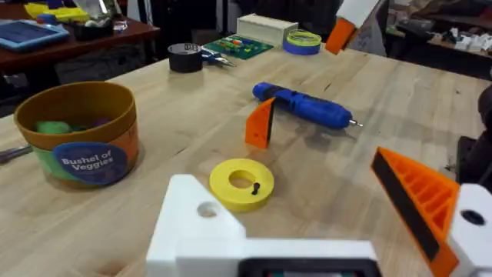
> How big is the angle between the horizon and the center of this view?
about 35 degrees
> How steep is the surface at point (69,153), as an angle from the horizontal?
about 85 degrees
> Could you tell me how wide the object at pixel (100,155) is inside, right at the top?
about 14 cm
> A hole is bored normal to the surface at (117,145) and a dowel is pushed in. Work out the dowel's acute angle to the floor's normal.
about 84 degrees
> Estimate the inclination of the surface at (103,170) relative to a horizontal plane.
about 81 degrees
